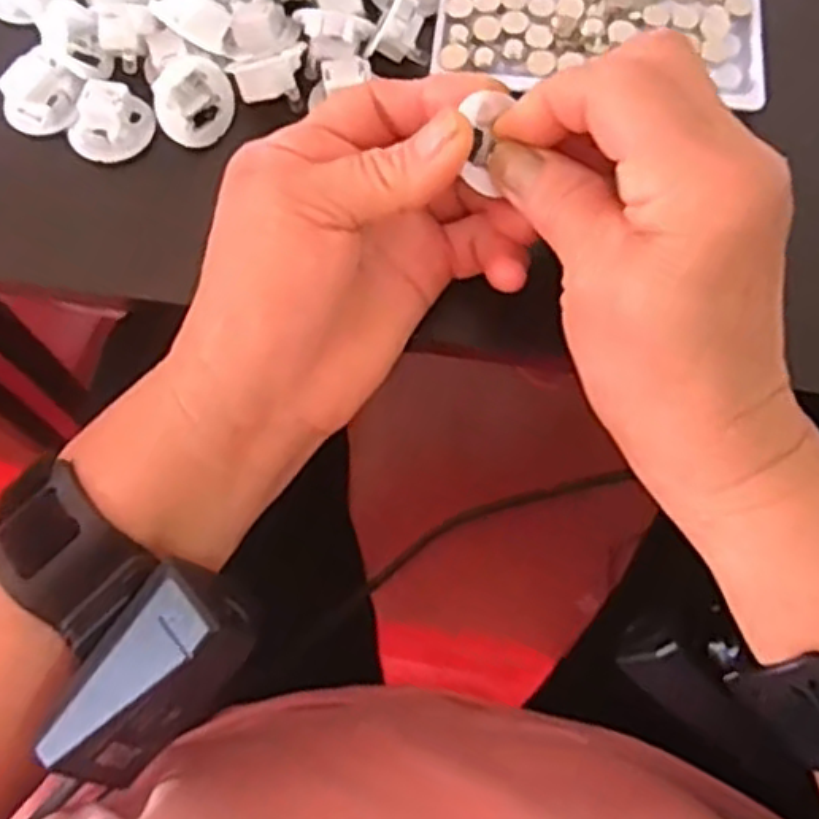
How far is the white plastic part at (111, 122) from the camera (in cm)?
36.9
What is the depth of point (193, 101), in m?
0.363
